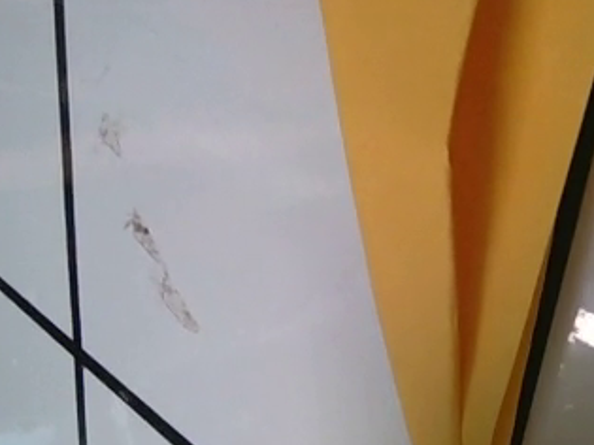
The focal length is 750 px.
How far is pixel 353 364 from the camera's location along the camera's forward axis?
9.4 centimetres

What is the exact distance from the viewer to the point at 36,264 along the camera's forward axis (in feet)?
0.550

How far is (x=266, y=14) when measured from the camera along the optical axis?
0.095m

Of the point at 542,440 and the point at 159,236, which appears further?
the point at 159,236

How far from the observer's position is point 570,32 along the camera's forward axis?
0.061 m

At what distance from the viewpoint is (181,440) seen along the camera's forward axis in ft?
0.437

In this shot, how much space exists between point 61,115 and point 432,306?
0.303 ft

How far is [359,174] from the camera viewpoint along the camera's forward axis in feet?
0.260

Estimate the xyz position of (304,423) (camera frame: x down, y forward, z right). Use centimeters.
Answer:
(2.9, 10.5, 0.1)

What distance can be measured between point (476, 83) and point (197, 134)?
0.053 metres

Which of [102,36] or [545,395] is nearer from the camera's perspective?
[545,395]

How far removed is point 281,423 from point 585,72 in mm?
69

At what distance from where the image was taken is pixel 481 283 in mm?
72

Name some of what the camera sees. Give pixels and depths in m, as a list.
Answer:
- paper (423,115): 0.072 m

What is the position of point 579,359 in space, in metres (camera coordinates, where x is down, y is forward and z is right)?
(0.013, 0.069, 0.027)

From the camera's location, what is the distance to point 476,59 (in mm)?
68

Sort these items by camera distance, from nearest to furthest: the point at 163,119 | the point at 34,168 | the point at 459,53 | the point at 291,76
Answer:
the point at 459,53 < the point at 291,76 < the point at 163,119 < the point at 34,168

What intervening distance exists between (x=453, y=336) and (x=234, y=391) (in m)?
0.052
